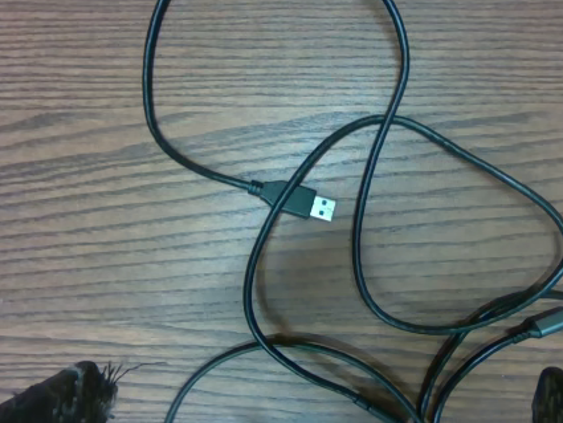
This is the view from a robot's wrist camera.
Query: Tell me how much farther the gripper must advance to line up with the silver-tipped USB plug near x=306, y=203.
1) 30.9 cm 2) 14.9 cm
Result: 2) 14.9 cm
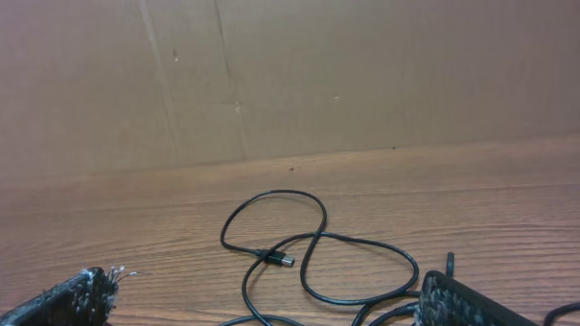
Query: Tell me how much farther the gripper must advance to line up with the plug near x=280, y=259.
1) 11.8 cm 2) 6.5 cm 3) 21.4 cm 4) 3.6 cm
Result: 3) 21.4 cm
